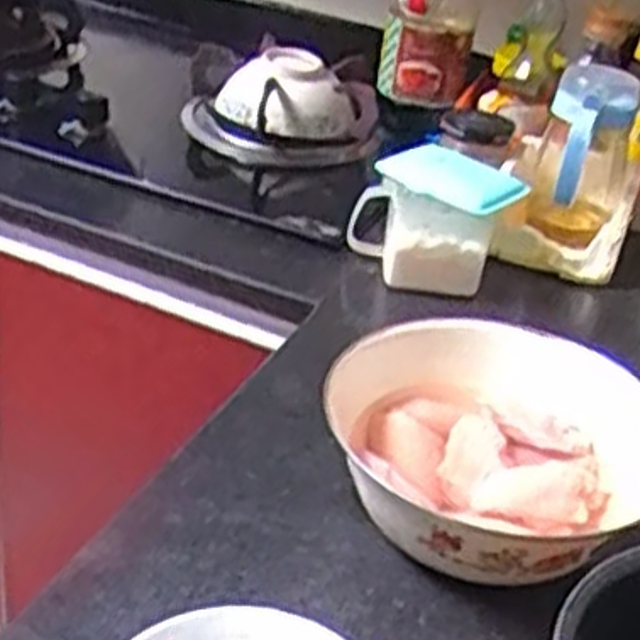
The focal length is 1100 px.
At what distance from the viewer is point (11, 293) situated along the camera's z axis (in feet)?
3.509

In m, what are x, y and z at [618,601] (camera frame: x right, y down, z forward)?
(0.169, 0.160, 0.617)

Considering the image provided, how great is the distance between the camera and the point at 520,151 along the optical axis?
1.075m

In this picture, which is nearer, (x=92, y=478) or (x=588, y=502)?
(x=588, y=502)

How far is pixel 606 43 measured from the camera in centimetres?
103.7

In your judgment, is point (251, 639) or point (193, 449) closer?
point (251, 639)

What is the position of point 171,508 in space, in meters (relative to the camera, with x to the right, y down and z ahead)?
(-0.094, 0.120, 0.690)

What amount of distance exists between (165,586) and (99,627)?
47mm

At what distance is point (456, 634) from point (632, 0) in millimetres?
662

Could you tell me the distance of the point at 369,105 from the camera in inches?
44.47

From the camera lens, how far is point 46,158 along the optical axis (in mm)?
1101

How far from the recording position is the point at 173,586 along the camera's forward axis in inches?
25.12

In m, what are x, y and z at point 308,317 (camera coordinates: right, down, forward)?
(-0.009, -0.002, 0.912)

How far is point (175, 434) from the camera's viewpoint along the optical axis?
3.447ft

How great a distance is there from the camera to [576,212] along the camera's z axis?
1.026 meters

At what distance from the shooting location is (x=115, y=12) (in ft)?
4.607

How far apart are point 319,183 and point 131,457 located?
0.355m

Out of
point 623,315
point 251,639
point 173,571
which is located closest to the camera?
point 251,639

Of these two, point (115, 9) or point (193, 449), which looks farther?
point (115, 9)

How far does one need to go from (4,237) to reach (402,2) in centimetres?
46.8

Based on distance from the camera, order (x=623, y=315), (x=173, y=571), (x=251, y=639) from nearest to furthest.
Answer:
(x=251, y=639) → (x=173, y=571) → (x=623, y=315)

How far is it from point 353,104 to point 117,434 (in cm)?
41.1

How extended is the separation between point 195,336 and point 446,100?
382 mm
